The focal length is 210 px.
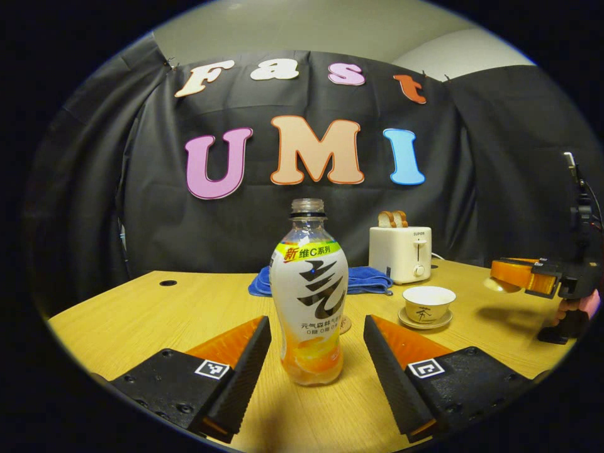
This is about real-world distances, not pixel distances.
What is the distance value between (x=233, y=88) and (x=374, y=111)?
0.73 meters

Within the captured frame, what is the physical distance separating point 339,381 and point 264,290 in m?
0.35

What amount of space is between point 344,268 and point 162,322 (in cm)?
38.3

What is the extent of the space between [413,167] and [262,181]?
27.04 inches

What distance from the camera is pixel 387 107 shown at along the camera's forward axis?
2.661 ft

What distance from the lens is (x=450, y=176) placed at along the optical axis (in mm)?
782

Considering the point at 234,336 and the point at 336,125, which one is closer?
the point at 234,336

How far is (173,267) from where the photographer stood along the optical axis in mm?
741

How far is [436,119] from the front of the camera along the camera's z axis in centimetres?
81.4

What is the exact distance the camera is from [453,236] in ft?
2.57

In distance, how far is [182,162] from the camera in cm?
77.2

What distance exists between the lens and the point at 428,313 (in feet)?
0.81

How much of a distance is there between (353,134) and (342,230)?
19.45 inches

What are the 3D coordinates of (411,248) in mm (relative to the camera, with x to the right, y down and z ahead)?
(294, 68, 485)

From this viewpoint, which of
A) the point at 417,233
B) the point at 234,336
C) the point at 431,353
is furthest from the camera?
the point at 417,233

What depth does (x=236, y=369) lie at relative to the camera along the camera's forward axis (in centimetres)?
7.4

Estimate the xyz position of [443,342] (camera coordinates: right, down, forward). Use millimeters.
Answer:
(206, 198, 197)

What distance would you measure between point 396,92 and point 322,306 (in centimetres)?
126.8

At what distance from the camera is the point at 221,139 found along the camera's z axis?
0.77 metres

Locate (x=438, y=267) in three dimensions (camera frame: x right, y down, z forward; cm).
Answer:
(53.3, 18.4, 64.9)

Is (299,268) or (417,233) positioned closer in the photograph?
(299,268)

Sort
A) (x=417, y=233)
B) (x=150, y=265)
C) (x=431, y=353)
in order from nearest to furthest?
1. (x=431, y=353)
2. (x=417, y=233)
3. (x=150, y=265)
